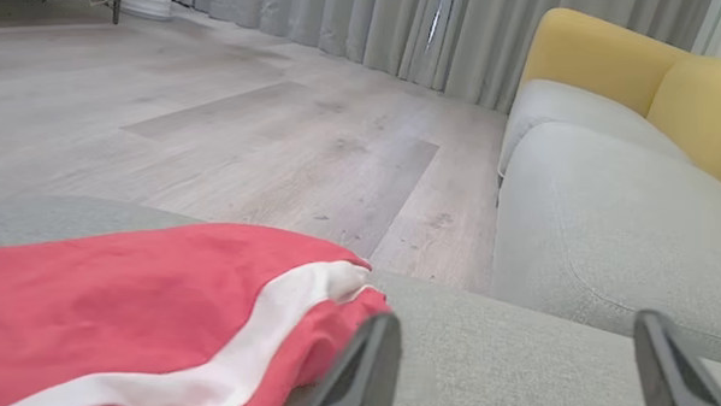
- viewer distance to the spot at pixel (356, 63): 369.6 cm
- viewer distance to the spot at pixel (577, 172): 99.3 cm
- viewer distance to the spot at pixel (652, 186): 98.6 cm
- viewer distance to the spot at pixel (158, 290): 27.1 cm
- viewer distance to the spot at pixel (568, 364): 34.2 cm
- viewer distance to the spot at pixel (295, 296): 26.2 cm
